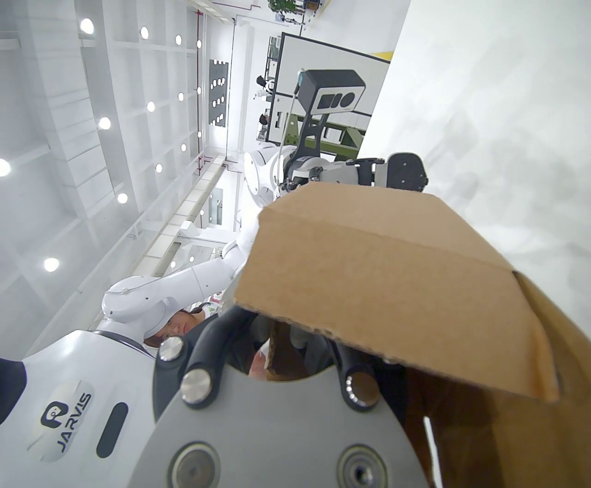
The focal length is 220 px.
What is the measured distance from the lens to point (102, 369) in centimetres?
31.7

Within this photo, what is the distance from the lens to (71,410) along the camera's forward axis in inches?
9.96

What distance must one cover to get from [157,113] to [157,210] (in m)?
2.235

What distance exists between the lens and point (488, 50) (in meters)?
0.211

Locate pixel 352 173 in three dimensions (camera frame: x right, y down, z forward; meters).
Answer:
(0.071, -0.067, 0.254)

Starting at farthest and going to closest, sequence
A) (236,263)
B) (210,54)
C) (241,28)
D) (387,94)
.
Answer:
(210,54) > (241,28) > (236,263) > (387,94)

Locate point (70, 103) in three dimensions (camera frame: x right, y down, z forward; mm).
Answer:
(-3628, -2071, 3274)

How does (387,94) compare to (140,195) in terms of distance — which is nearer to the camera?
(387,94)

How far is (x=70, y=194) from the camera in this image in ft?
12.181

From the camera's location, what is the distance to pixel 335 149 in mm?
777

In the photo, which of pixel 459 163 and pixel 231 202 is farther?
pixel 231 202

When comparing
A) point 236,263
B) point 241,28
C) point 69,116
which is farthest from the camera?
point 241,28

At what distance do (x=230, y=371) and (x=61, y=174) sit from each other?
5446mm

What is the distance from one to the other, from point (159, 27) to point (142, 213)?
3866mm

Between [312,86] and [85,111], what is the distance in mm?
5293

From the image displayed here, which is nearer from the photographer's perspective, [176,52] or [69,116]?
[69,116]

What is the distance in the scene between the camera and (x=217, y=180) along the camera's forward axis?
6.147m

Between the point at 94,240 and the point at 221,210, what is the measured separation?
2881 millimetres

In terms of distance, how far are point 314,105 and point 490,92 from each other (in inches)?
7.31

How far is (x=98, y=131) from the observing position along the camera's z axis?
3907 millimetres

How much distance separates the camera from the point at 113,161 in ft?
13.957

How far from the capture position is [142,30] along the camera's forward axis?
12.249 ft

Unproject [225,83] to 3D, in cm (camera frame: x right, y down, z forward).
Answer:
(-171.7, -380.7, 557.2)
